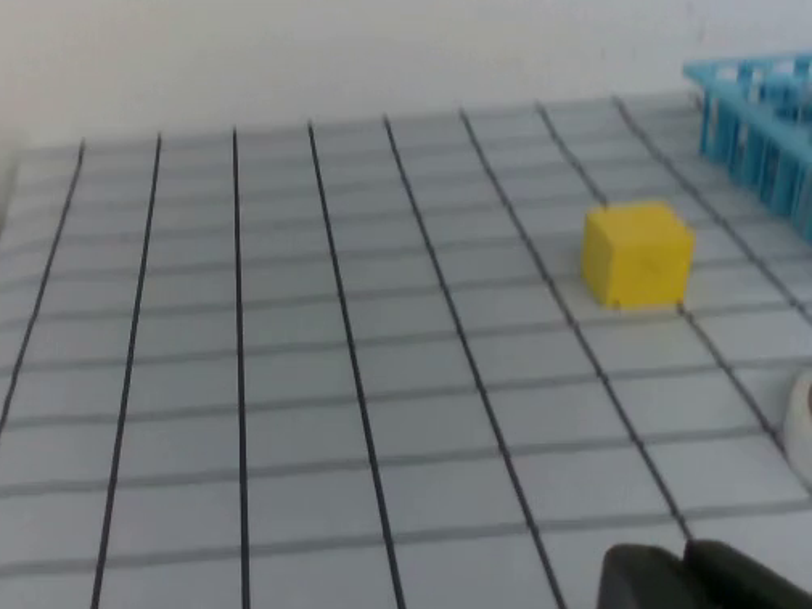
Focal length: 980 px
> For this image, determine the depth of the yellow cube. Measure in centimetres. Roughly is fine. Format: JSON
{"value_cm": 43}
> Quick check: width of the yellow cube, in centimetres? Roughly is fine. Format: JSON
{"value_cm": 5}
